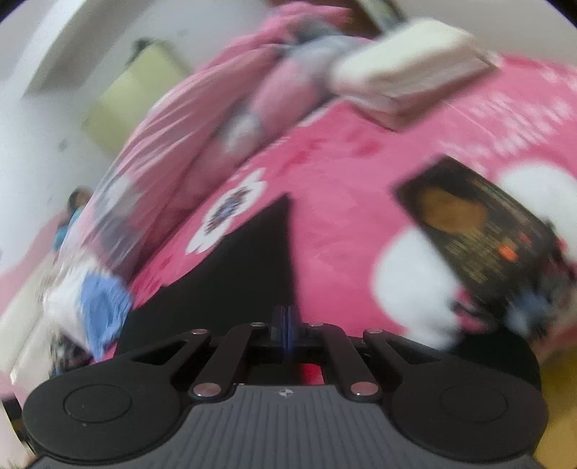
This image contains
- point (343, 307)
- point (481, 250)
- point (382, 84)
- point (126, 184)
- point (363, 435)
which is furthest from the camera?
point (126, 184)

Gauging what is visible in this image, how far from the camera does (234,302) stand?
0.301 metres

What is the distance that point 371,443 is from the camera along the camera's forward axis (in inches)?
1.56

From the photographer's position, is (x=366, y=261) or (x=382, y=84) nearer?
(x=366, y=261)

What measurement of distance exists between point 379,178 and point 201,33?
2.680m

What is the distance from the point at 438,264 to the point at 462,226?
34 mm

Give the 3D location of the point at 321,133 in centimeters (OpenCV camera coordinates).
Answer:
(7.9, -25.7, 56.5)

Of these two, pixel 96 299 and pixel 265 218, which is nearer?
pixel 265 218

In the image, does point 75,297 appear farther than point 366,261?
Yes

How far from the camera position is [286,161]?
0.577 meters

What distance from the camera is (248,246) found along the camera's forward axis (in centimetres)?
37.8

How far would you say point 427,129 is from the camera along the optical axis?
0.295 metres

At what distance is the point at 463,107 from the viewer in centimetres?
26.5

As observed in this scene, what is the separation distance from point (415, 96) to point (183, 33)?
2.678 meters

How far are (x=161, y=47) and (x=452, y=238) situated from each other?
2.612 m

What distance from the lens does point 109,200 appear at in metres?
0.694

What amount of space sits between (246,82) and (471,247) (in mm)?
776

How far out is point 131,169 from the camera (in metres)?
0.673

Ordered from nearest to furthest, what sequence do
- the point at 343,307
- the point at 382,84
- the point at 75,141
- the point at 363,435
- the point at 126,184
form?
the point at 363,435 → the point at 343,307 → the point at 382,84 → the point at 126,184 → the point at 75,141

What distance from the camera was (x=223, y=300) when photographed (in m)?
0.320

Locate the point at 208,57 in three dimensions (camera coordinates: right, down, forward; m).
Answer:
(-0.747, -1.815, 2.026)

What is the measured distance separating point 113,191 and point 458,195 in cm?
84.5

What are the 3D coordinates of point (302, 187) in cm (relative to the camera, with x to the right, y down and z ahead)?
(2.6, -9.7, 42.1)
